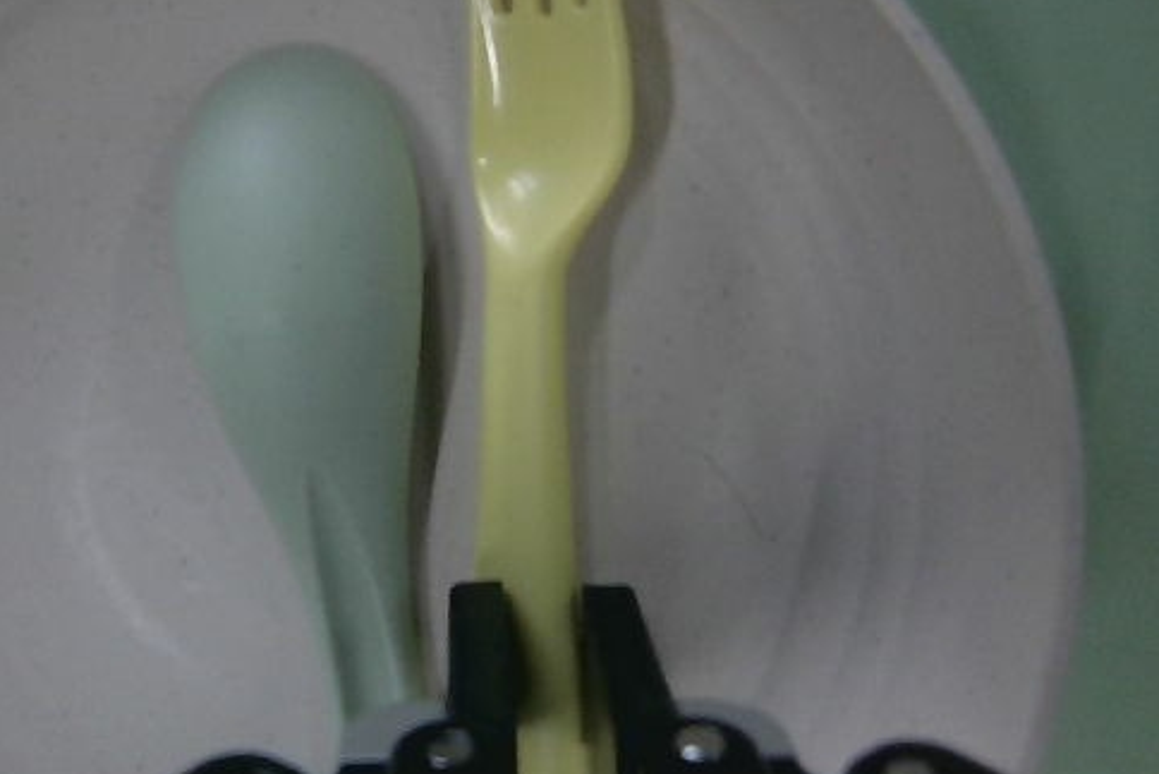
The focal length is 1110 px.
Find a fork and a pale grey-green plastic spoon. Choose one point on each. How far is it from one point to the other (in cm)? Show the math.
Fork: at (547, 20), depth ~ 15.2 cm
Pale grey-green plastic spoon: at (298, 192), depth ~ 15.1 cm
Difference in the image plane ~ 4.1 cm
Depth difference = 15.2 - 15.1 = 0.1 cm
Distance = sqrt(difference in the image plane**2 + depth difference**2) = sqrt(4.1**2 + 0.1**2) = 4.1 cm
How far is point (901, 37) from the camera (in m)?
0.13
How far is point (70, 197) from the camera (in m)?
0.17
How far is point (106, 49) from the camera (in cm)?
16.2
